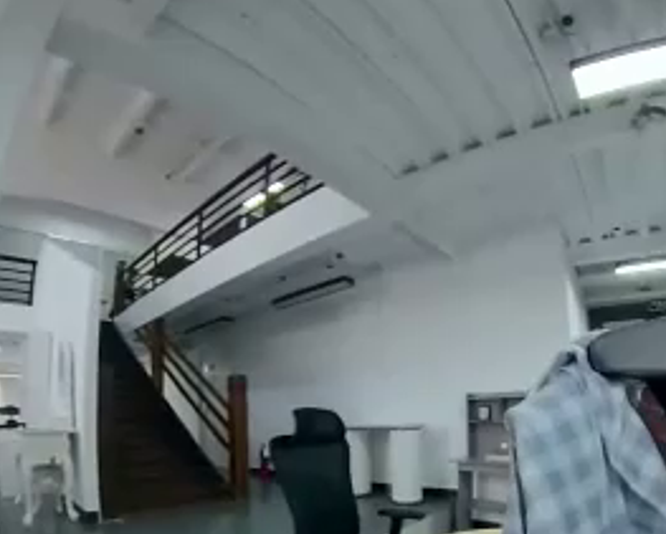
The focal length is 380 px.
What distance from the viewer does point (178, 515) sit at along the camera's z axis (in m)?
2.473

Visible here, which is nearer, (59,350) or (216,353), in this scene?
(59,350)

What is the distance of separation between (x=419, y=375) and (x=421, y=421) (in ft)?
1.526

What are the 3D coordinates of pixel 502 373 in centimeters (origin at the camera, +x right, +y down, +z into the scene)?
(153.6, 87.5, 320.5)

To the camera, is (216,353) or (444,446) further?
(216,353)

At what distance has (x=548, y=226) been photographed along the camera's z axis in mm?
3412

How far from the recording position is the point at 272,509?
2.724m

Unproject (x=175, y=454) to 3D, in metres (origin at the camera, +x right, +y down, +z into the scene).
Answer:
(-1.684, 1.869, 3.485)

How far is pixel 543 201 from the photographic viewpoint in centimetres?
317.5

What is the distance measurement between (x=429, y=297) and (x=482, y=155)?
5.568 feet

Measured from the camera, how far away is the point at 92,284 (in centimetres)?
293.4

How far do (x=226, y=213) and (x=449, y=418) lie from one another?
348.5cm

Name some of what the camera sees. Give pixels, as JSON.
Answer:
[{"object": "hanging cloth", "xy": [593, 512]}]

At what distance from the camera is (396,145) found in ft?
8.852

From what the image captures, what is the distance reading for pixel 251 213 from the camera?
4.588m

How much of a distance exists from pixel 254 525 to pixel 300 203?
2769mm

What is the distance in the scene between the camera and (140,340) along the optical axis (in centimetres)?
555.8

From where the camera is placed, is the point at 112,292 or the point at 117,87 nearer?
the point at 117,87
